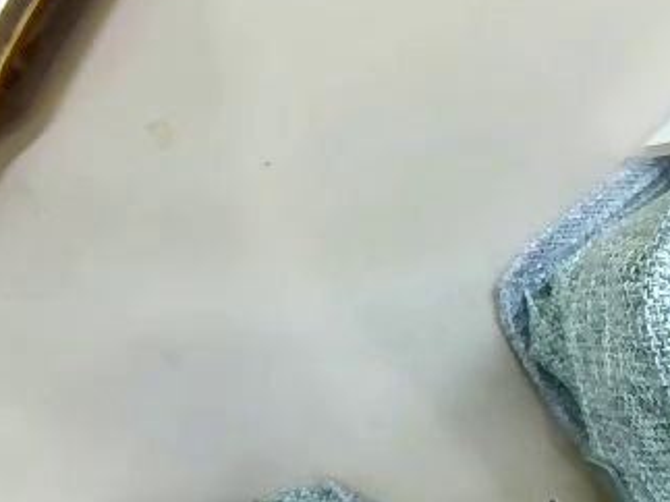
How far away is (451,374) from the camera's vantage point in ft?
0.81

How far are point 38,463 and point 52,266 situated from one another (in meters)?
0.07

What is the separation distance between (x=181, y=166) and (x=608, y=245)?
15.8cm

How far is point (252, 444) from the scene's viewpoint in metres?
0.25

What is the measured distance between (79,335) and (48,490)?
5.9cm

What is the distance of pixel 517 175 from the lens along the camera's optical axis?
0.848 ft

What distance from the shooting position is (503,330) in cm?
24.7

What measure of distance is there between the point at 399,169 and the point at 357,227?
0.03 metres

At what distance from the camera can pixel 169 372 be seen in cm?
25.7

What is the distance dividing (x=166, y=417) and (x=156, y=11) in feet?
0.53

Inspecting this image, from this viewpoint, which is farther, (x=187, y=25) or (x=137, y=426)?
(x=187, y=25)

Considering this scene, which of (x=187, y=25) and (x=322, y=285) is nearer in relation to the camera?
(x=322, y=285)

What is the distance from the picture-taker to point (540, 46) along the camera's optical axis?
0.27m

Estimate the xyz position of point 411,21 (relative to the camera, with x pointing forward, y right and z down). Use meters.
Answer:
(0.276, 0.029, -0.087)

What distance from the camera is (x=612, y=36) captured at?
26.6cm

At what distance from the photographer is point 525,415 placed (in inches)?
9.47

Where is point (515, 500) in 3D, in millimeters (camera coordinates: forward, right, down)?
(235, 61, 81)

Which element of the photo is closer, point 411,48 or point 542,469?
point 542,469

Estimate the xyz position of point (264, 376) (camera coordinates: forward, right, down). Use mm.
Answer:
(253, -24, 42)

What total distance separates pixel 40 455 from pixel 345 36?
0.19 m

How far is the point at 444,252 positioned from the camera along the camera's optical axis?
25.5 cm
